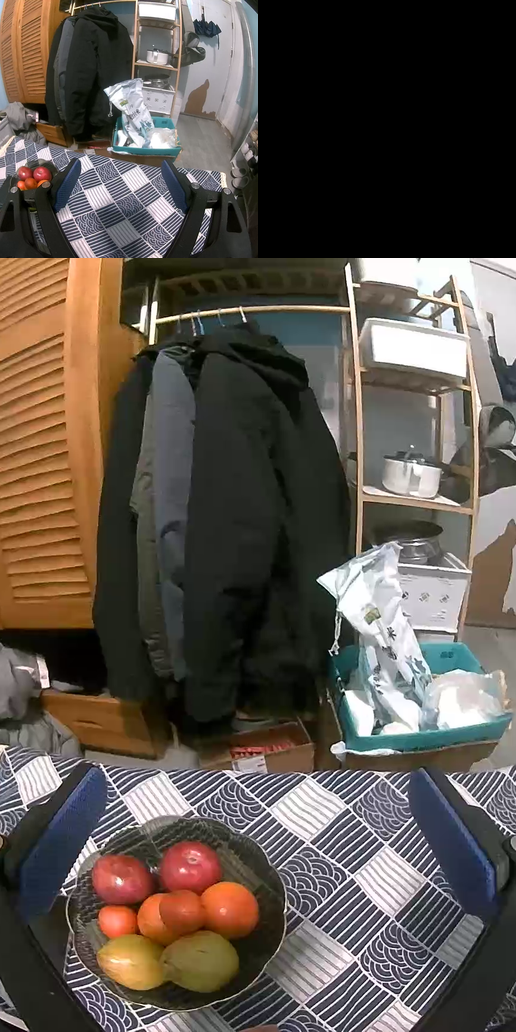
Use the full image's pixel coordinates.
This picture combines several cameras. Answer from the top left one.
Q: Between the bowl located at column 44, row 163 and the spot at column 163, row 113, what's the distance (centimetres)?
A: Roughly 74.7 cm.
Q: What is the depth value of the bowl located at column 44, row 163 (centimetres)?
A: Roughly 41.9 cm.
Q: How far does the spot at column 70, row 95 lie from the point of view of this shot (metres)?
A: Roughly 0.534 m.
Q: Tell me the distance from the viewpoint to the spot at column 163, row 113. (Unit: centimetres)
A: Roughly 79.8 cm.
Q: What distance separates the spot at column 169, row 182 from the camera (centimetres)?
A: Roughly 9.2 cm.
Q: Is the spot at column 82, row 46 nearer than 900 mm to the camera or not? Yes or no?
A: Yes.
